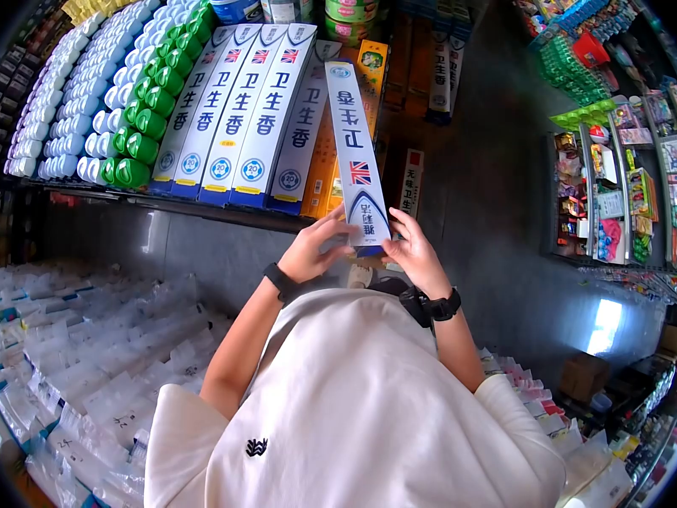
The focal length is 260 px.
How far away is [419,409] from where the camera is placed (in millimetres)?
189

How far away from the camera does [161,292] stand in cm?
105.3

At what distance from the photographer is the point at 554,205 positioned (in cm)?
128.9

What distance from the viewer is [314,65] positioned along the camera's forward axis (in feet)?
1.738

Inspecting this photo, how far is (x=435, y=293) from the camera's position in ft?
1.131

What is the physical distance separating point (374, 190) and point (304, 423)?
1.163 ft

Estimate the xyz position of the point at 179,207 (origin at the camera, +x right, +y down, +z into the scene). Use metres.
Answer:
(-0.498, -0.145, 0.696)

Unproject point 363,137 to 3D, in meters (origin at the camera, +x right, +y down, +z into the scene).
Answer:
(0.046, -0.218, 0.450)

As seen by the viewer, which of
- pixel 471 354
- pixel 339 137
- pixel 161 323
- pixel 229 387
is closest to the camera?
pixel 229 387

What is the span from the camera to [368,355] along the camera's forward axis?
27.3 centimetres

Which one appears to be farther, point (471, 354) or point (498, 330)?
point (498, 330)

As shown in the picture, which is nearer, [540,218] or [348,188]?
[348,188]

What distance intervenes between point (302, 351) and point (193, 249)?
136.9cm

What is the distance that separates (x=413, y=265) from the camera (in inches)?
13.90

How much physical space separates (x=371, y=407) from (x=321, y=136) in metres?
0.551

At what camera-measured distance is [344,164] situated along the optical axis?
1.375 ft

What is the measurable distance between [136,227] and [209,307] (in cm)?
84.1

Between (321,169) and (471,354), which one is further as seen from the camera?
(321,169)

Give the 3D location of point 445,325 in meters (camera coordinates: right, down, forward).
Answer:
(0.161, 0.108, 0.358)

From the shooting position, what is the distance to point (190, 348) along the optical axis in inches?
32.12

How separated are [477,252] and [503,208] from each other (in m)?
0.387

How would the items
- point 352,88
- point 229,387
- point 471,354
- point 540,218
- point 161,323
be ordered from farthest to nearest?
point 540,218, point 161,323, point 352,88, point 471,354, point 229,387

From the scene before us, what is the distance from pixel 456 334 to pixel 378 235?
196 millimetres
